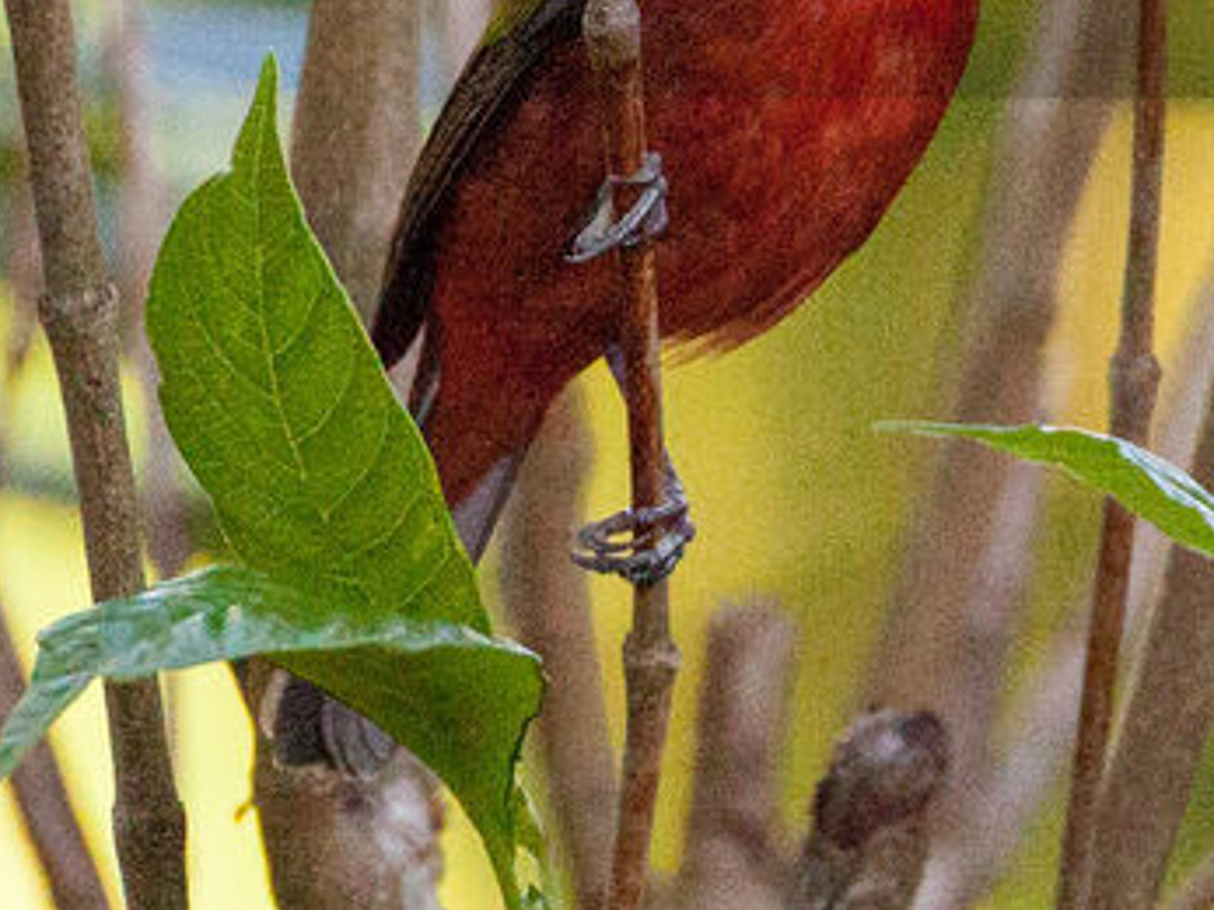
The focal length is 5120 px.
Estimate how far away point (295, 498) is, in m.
0.412
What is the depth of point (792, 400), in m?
0.634
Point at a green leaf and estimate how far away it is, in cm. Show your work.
Pixel: (316, 439)
Opposite edges: (201, 197), (512, 869)
Span in the image = √((512 − 201)² + (869 − 197)²) = 740 px
Real span ≈ 5.9 cm
Depth = focal length × real span ÷ span in the image = 5120 × 5.9 ÷ 740 = 40.8 cm
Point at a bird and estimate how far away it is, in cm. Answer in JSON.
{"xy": [715, 89], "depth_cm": 51.5}
